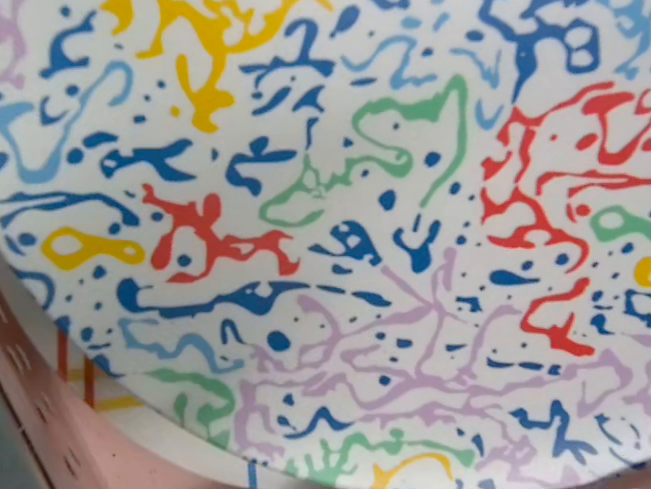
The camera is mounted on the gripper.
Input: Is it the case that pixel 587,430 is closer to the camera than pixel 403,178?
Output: no
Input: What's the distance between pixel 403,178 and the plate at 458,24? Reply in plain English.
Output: It's about 3.2 centimeters.
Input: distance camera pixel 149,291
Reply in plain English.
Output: Approximately 14.4 centimeters.
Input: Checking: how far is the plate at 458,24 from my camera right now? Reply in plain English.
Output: I'd say 13.7 centimeters.
